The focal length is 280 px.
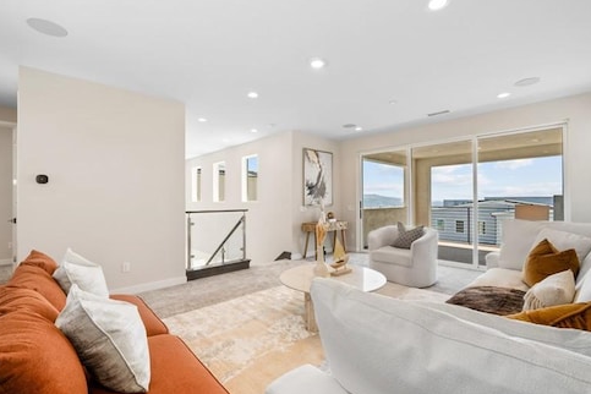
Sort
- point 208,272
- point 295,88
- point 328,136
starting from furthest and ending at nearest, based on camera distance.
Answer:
point 328,136
point 208,272
point 295,88

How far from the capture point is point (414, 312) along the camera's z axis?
728 mm

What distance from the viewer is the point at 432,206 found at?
529cm

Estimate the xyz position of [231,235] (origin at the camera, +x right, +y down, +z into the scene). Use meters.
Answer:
(-1.15, 0.70, 5.24)

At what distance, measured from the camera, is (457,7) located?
2006 millimetres

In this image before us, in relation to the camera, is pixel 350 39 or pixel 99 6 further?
pixel 350 39

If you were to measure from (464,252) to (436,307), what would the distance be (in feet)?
17.0

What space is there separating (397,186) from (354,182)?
3.13 ft

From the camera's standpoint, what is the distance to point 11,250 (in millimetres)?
5158

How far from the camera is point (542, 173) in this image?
4.11 m

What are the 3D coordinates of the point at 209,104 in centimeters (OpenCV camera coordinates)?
(-124, -136, 414)

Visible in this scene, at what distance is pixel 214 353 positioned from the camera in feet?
7.36

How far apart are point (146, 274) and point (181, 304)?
839 mm

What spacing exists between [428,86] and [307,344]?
10.5ft

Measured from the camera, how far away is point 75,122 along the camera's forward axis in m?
3.27

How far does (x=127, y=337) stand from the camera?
44.2 inches

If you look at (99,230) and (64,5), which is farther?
(99,230)

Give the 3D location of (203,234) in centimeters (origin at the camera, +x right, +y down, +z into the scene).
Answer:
(-154, 62, 485)

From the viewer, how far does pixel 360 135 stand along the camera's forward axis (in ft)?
20.0

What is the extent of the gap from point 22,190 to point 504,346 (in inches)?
160

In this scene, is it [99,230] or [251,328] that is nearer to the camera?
[251,328]

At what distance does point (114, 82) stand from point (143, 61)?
81 centimetres

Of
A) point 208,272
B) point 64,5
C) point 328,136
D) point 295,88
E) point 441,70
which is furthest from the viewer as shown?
point 328,136
